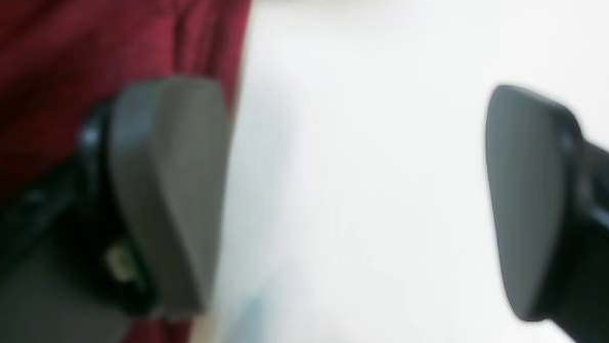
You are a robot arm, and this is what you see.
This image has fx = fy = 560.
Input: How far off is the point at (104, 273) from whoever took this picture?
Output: 0.087 meters
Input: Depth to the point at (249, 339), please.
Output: 0.165 meters
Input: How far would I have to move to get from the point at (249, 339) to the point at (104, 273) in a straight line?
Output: 0.086 meters
